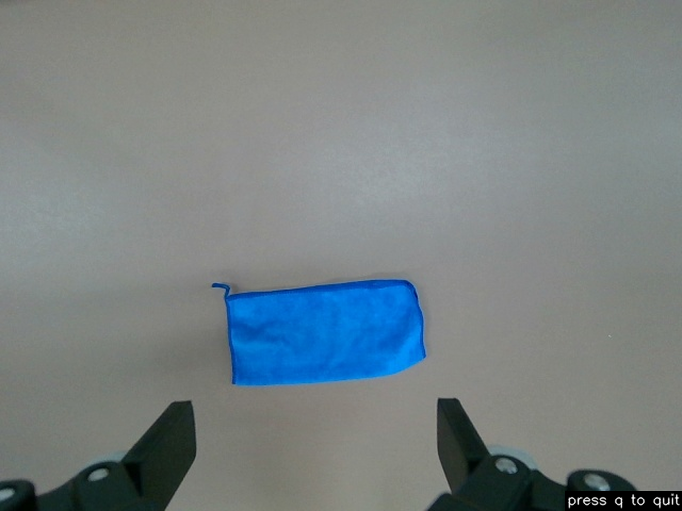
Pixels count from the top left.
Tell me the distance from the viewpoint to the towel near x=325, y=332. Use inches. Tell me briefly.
Roughly 24.9 inches.
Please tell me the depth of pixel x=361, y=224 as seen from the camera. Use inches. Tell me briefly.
Pixel x=361, y=224 sits about 24.3 inches away.
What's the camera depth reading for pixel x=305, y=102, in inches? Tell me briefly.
Pixel x=305, y=102 sits about 23.5 inches away.
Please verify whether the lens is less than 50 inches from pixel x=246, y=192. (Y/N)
Y
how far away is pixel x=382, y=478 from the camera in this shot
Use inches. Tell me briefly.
About 26.1 inches from the camera.
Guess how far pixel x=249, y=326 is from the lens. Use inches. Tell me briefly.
24.7 inches, roughly.
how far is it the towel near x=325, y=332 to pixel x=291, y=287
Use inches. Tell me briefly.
Best guess: 3.4 inches.
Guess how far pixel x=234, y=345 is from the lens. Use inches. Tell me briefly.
The camera is 24.8 inches from pixel x=234, y=345.
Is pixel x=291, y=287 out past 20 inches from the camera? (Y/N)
Y
